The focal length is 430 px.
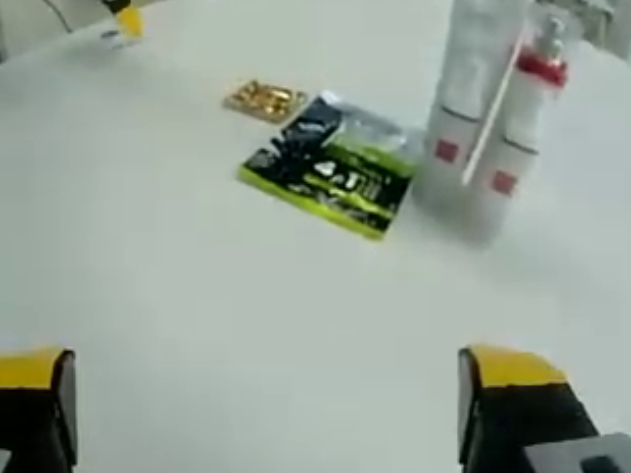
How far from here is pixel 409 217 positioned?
0.320 metres

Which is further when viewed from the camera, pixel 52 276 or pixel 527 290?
pixel 527 290

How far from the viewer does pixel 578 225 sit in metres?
0.345

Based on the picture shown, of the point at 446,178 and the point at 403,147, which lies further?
the point at 403,147

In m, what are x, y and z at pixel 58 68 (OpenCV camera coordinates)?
(-0.294, -0.186, 0.404)

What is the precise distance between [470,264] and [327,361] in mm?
131

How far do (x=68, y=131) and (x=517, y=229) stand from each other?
397 millimetres

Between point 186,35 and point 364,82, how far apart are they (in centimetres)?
24.2

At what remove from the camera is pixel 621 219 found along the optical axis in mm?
362

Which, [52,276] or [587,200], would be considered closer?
[52,276]

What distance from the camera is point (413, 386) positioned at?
22.9 centimetres

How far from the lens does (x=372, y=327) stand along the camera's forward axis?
0.252 meters

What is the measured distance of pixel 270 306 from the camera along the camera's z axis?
252 mm

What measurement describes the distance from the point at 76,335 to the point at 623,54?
2.901 metres

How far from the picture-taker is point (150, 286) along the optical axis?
24.5 cm

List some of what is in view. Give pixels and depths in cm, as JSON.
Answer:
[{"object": "tall white tube", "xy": [482, 51], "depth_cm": 25.1}, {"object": "red cap", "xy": [544, 66], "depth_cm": 24.0}, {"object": "white table", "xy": [221, 296], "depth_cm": 25.1}, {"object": "small gold packet", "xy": [264, 100], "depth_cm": 40.5}, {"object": "green-black packet", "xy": [327, 170], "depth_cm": 34.1}]

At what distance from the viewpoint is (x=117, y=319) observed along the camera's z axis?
0.226 m

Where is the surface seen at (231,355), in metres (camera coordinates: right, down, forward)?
(-0.044, 0.066, 0.225)
